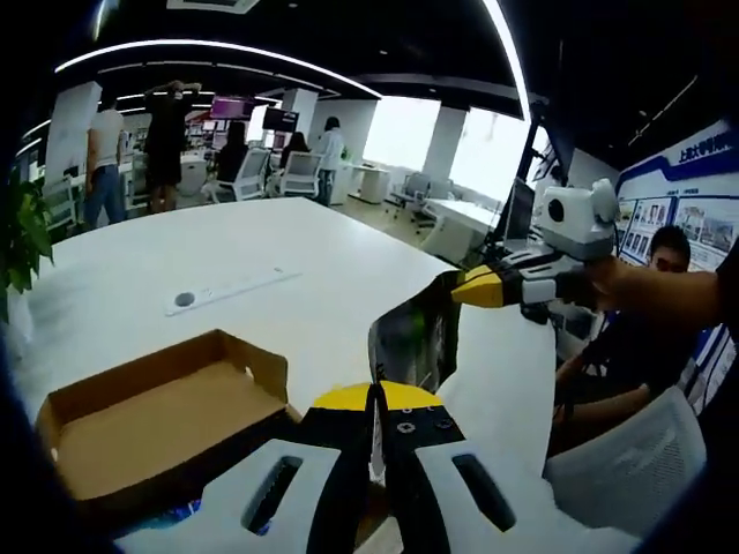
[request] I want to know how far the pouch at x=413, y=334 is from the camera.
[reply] 0.18 meters
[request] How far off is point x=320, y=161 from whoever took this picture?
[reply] 2.85 meters
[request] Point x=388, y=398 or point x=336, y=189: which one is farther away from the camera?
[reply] point x=336, y=189
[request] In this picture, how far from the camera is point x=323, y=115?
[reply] 5.71 meters
